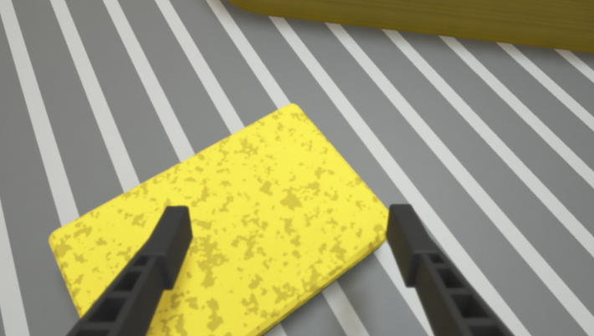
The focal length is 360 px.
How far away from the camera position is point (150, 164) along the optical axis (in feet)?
0.585

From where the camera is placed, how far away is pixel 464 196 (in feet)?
0.584

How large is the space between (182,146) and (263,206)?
0.068 meters

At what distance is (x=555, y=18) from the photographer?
8.24 inches

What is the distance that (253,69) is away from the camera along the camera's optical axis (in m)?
0.210

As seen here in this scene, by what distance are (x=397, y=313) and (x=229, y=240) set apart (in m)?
0.077

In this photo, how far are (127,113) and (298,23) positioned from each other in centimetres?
11.7

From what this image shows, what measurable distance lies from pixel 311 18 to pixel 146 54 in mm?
103

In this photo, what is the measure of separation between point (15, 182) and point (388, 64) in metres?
0.207

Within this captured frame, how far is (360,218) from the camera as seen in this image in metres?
0.141

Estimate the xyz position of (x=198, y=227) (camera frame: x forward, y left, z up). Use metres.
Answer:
(0.136, 0.037, -0.023)

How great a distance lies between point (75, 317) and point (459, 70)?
23.3cm

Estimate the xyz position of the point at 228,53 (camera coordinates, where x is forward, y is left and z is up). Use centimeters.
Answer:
(21.5, 4.1, 6.9)

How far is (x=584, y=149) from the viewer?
194 mm

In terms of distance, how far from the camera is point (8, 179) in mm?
171

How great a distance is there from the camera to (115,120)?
18.9 centimetres

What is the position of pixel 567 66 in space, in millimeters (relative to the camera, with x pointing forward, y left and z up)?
(222, -166, 62)

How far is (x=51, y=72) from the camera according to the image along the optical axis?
0.662ft
